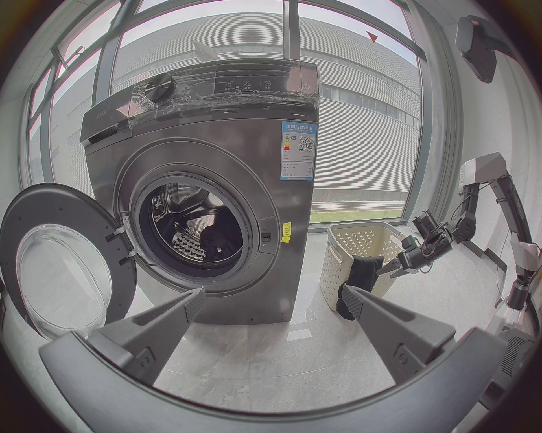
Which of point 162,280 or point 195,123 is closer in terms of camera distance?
point 195,123

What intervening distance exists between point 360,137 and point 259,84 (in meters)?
1.158

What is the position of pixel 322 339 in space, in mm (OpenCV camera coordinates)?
(211, 504, 467)

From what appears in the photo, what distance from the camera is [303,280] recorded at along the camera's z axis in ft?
2.516

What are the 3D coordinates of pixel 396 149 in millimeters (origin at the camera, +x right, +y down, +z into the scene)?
(1184, -632, 1035)

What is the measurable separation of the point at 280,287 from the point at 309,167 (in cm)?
35.0

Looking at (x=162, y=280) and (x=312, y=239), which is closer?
(x=162, y=280)

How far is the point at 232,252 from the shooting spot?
47.9 centimetres

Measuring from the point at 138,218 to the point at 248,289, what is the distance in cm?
36.2

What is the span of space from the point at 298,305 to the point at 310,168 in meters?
0.631

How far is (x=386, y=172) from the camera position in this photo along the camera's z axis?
112.7 centimetres

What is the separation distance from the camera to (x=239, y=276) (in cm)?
39.3

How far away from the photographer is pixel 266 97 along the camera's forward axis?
203 millimetres

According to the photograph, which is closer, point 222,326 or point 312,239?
point 222,326

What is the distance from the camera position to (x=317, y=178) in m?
1.095

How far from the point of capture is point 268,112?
22.1cm

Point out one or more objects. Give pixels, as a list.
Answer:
- drum (191, 228)

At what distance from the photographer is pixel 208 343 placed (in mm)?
442
